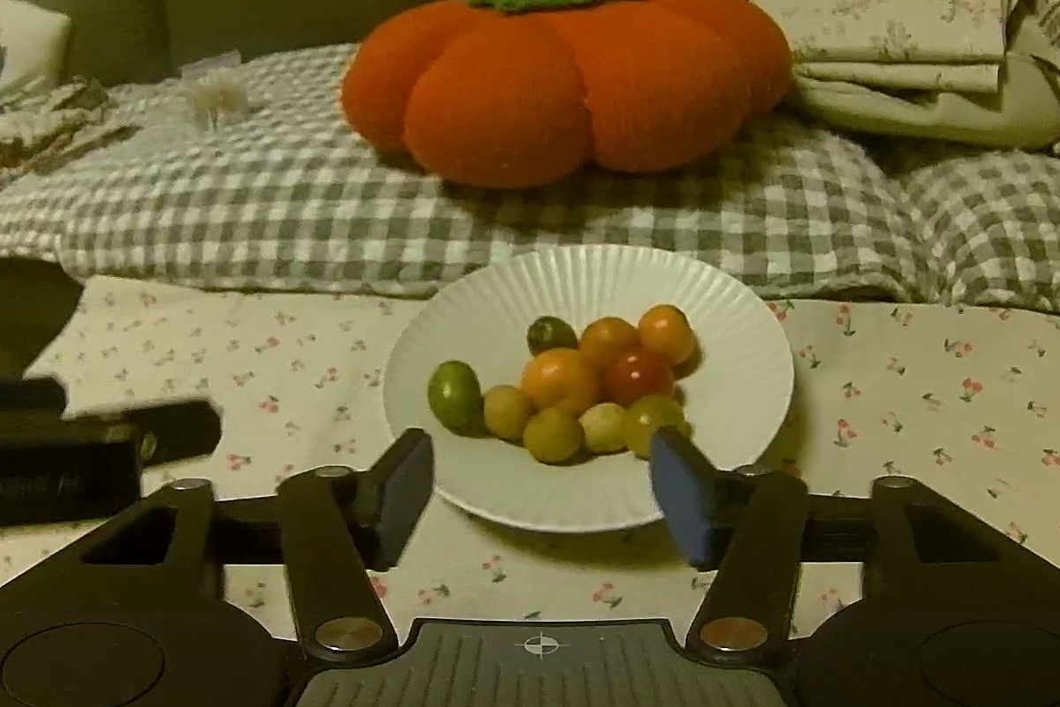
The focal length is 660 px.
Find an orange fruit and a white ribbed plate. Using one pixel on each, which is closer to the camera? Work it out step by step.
Orange fruit: pixel (559, 376), depth ≈ 32.8 cm
White ribbed plate: pixel (476, 321), depth ≈ 38.9 cm
Depths: 32.8 < 38.9
Closer to the camera: orange fruit
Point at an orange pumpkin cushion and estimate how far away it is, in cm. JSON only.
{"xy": [515, 83], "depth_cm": 40.6}
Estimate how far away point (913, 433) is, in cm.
31.1
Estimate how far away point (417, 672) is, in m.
0.052
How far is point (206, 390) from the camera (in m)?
0.397
